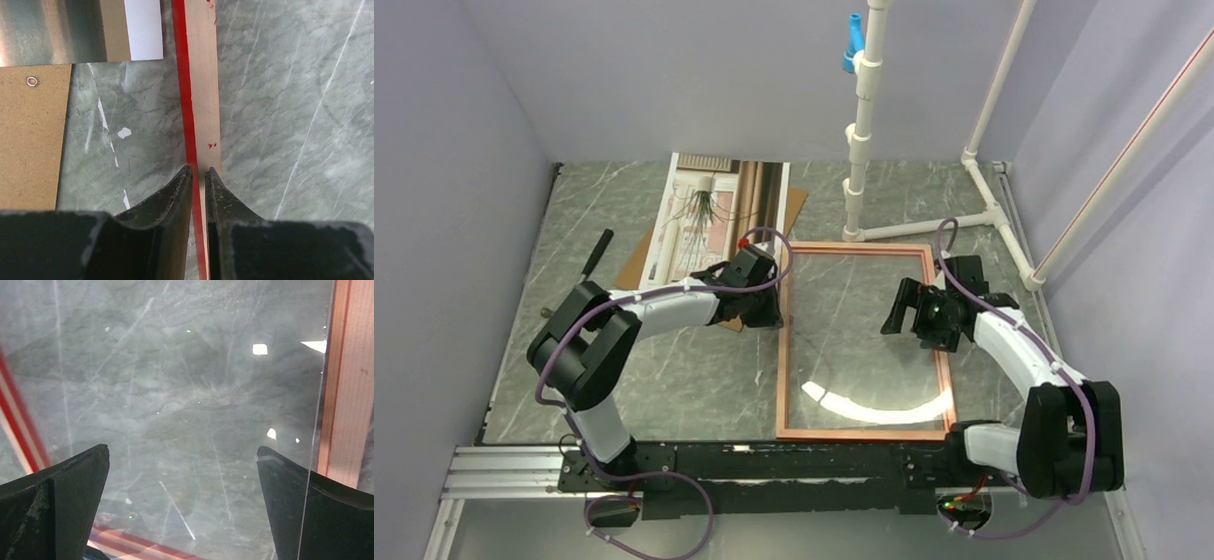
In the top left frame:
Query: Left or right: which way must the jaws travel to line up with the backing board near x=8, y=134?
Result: left
